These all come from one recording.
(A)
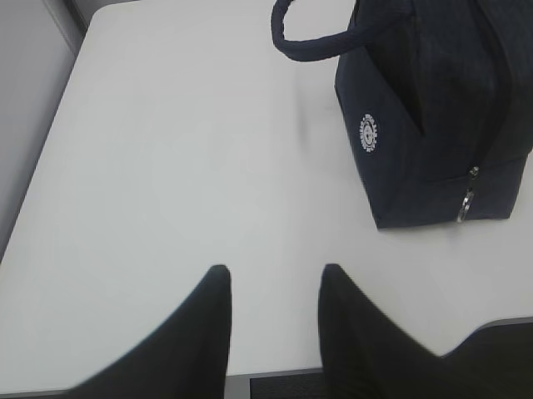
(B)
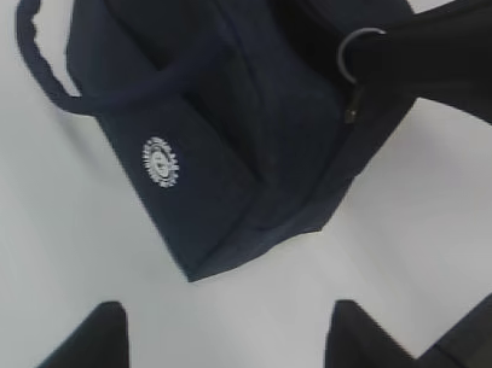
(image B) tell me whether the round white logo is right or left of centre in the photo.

left

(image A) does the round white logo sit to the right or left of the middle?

right

